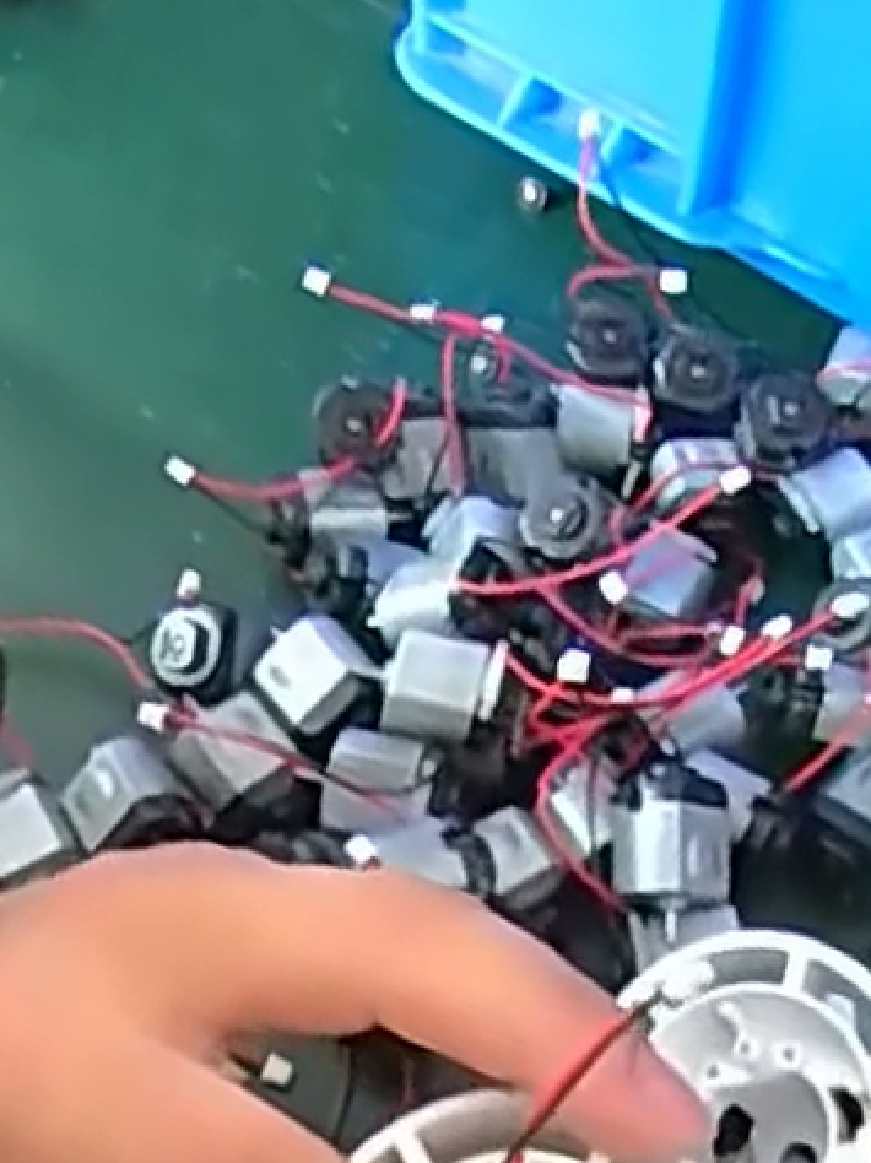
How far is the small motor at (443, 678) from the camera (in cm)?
31.9
